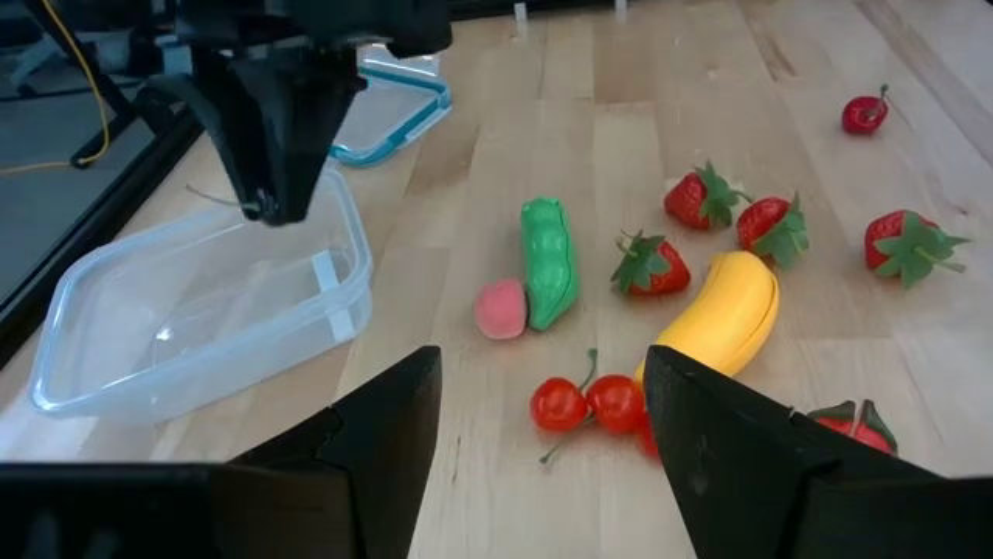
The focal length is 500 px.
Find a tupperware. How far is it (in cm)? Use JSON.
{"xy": [204, 325], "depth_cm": 31.9}
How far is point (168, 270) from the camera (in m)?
0.32
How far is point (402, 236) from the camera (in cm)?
34.4
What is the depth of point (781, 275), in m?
0.27
